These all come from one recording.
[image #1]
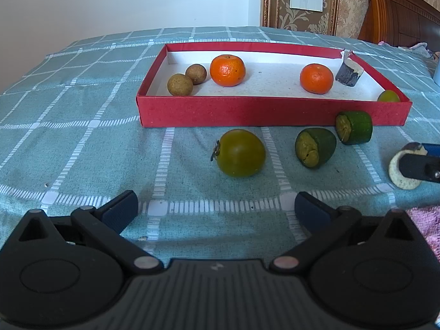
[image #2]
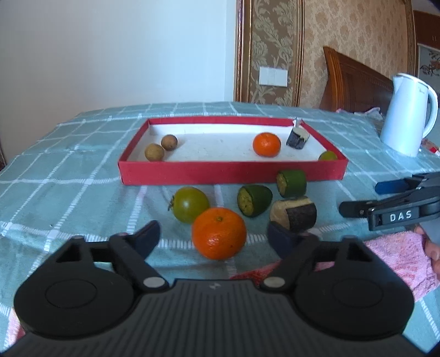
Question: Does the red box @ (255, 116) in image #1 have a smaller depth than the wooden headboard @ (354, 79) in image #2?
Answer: yes

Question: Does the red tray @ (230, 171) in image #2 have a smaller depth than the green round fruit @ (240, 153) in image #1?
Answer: no

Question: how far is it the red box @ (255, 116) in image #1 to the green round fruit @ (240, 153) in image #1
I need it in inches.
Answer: 2.7 inches

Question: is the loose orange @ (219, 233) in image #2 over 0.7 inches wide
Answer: yes

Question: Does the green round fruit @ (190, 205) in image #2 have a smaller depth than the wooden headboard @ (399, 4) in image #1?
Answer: yes

